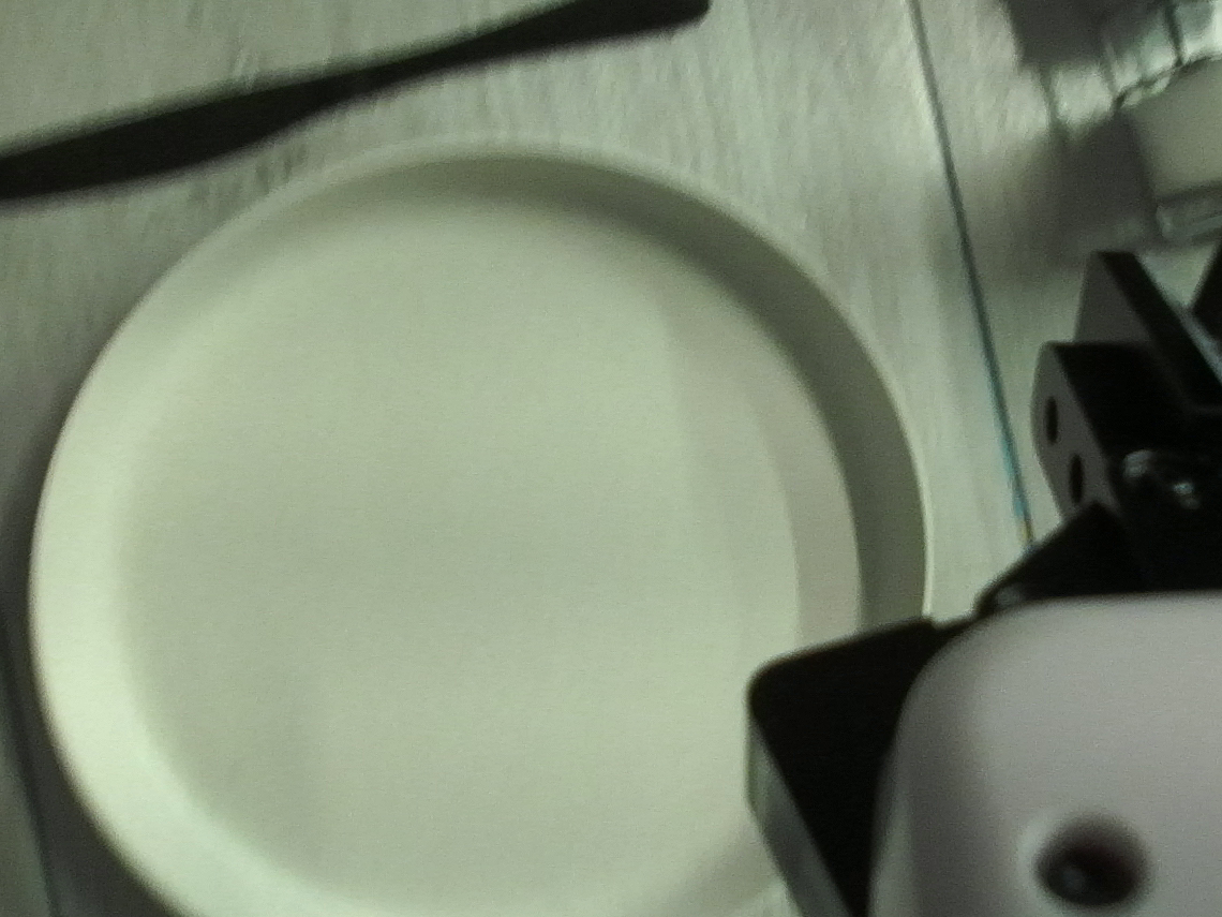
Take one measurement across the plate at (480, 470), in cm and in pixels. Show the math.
Real size: about 24.8 cm
Opposite edges: (36, 540), (922, 540)
Size in pixels = 922 - 36 = 886 px
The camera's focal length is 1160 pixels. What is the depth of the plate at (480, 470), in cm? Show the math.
Depth = focal length * real size / size in pixels = 1160 * 24.8 / 886 = 32.5 cm
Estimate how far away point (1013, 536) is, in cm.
39.2
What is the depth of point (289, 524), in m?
0.335
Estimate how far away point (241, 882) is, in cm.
32.3
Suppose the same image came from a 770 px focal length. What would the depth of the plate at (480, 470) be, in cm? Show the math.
Depth = focal length * real size / size in pixels = 770 * 24.8 / 886 = 21.6 cm
